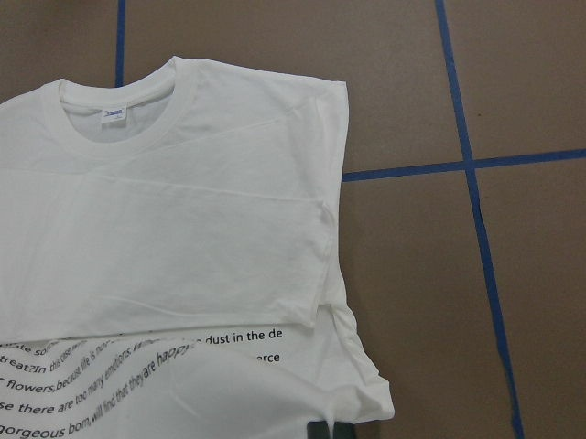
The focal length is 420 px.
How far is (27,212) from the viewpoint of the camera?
0.484m

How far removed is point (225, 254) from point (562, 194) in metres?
0.358

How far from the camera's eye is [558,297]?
0.414m

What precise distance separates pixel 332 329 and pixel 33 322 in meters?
0.318

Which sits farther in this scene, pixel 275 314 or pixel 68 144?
pixel 68 144

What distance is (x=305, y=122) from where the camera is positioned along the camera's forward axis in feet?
1.565

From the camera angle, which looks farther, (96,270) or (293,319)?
(96,270)

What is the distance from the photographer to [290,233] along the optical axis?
449 mm

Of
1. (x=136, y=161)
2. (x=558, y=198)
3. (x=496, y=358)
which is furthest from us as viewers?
(x=136, y=161)

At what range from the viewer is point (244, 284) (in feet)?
1.449

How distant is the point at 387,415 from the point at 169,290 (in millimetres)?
246

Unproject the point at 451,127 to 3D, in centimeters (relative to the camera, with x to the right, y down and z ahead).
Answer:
(17.4, -10.0, 46.8)

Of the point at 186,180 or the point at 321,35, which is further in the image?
the point at 321,35

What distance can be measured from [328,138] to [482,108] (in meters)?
0.174

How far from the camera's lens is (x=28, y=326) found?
449mm

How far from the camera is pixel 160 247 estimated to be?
46.0cm

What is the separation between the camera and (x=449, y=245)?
435mm

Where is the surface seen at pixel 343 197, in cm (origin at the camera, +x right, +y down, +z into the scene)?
(5.4, -2.3, 46.0)

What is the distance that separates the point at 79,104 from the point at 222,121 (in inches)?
7.16

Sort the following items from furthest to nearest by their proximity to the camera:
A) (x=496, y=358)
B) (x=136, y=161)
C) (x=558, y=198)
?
(x=136, y=161) → (x=558, y=198) → (x=496, y=358)

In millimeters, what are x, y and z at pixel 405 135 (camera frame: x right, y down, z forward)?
(123, -92, 471)

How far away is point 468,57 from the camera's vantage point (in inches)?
19.21

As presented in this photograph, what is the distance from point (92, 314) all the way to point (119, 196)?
0.132 metres
